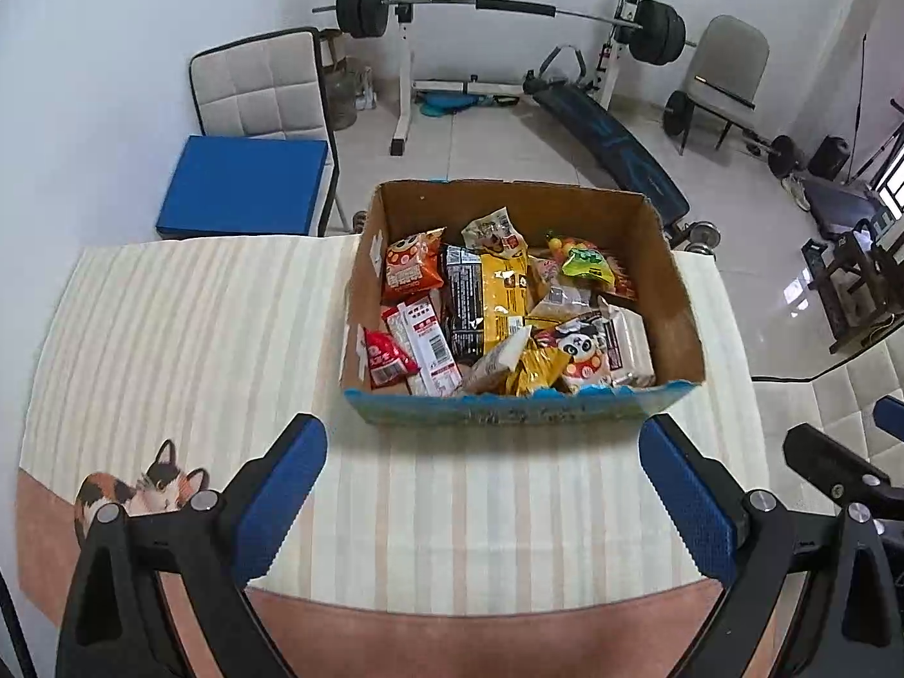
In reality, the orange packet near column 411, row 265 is 5.4 centimetres wide.
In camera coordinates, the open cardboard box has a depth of 35.1 centimetres.
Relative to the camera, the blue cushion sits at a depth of 86.9 centimetres.
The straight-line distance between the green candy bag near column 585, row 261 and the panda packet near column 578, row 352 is 9.7 centimetres.
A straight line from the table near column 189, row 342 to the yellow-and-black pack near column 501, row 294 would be 37.0 centimetres long.
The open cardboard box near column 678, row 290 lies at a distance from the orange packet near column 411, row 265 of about 26.4 centimetres.
